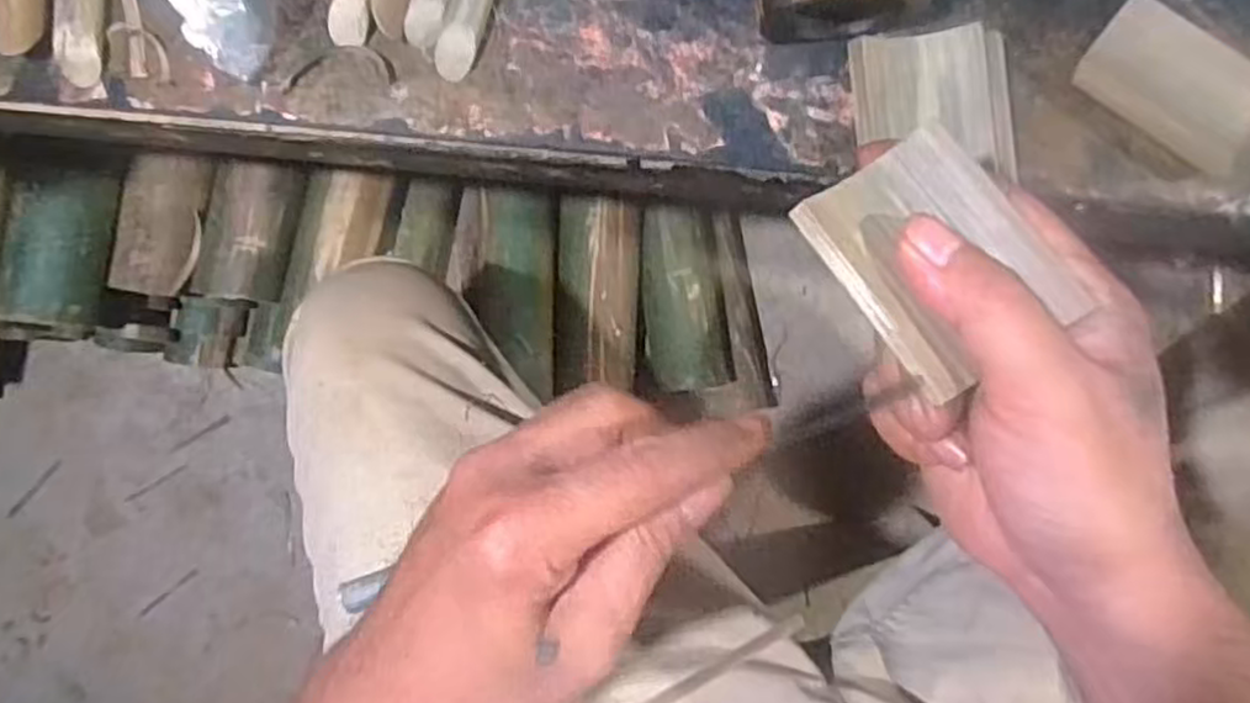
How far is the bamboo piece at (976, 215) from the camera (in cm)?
26.3
